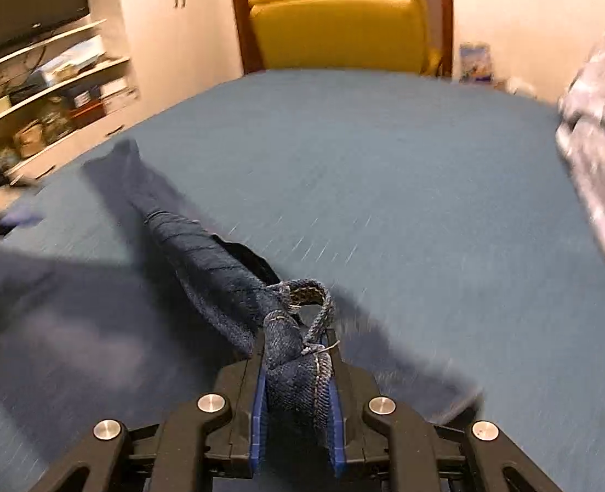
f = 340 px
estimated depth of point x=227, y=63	2.401 m
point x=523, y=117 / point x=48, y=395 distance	1.210 m
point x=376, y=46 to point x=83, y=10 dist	1.744 m
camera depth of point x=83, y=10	1.371 m
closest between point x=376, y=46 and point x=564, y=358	point x=564, y=358
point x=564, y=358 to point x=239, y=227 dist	0.443 m
